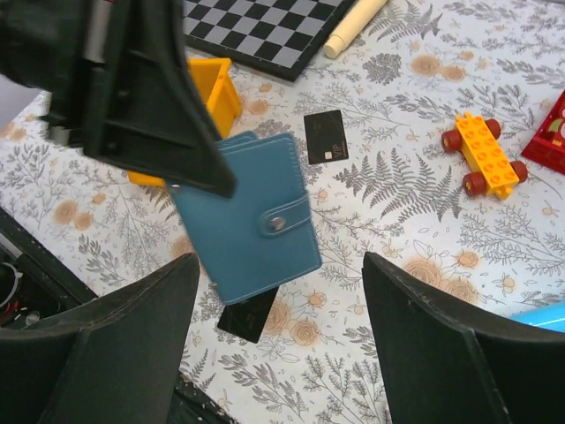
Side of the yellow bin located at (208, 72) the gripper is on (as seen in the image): right
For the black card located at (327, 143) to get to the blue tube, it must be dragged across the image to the right.
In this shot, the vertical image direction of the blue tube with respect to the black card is down.
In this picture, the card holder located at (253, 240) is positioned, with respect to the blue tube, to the left.
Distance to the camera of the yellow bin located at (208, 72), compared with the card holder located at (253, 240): farther.
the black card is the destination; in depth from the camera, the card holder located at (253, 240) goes farther
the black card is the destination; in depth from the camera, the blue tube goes farther
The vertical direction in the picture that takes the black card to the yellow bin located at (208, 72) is up.
